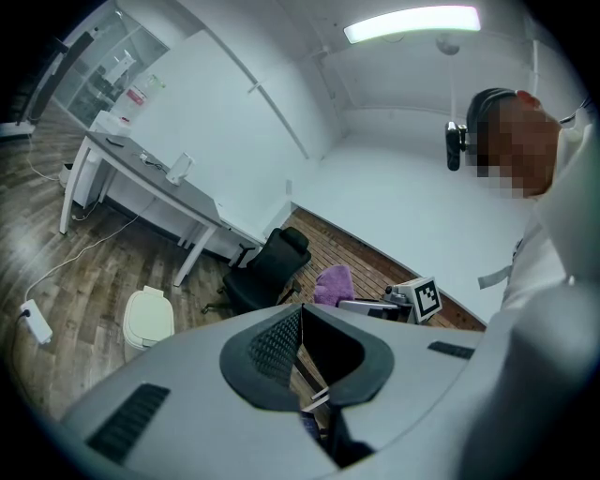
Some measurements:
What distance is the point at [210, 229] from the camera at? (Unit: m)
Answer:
1.008 meters
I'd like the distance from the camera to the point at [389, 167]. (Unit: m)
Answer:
1.484 meters
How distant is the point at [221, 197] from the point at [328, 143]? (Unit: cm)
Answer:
187.9 centimeters
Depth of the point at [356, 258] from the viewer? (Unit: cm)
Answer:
138.4 centimeters
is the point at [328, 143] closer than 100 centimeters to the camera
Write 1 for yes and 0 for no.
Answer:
0
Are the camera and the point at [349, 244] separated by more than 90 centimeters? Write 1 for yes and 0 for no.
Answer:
1
